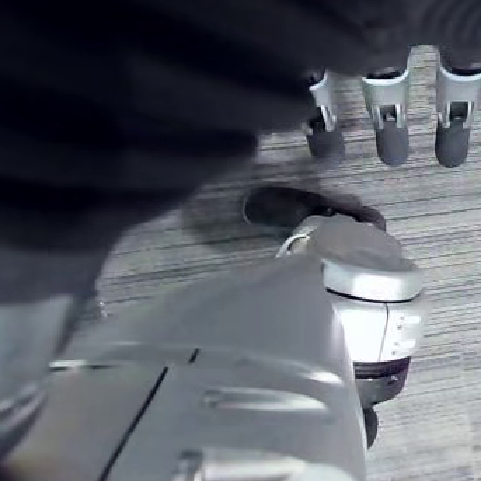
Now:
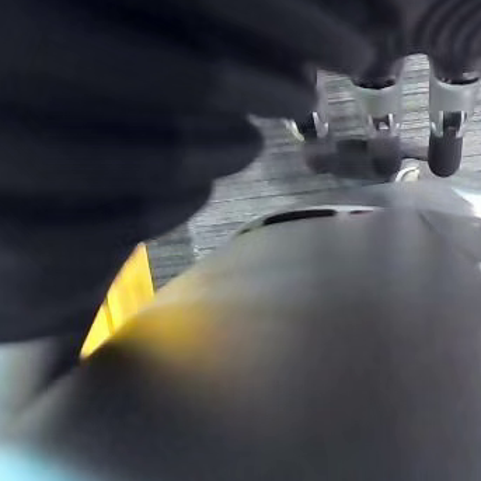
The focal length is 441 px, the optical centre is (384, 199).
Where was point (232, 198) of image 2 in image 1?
[142, 247]
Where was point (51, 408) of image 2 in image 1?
out of view
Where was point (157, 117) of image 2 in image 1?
on the gripper
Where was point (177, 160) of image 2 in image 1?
on the gripper
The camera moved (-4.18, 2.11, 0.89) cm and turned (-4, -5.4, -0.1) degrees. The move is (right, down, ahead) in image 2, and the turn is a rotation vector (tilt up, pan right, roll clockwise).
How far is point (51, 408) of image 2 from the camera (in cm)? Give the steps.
Match in image 1: out of view, so can't triangulate
Depth ≈ 7.3 cm
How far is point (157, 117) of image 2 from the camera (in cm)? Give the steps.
Match in image 1: it moves with the camera, so can't triangulate
Depth ≈ 6.2 cm
